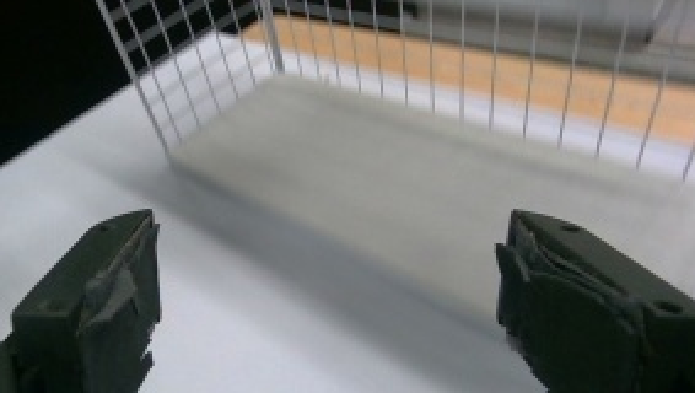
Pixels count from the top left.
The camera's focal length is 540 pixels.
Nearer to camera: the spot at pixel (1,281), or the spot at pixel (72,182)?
The spot at pixel (1,281).
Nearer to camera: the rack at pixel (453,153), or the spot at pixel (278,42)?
The rack at pixel (453,153).
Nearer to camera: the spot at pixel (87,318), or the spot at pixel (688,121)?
The spot at pixel (87,318).
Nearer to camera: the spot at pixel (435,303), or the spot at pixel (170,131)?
The spot at pixel (435,303).
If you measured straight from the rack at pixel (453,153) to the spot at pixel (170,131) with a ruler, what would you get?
Approx. 27.5 centimeters.
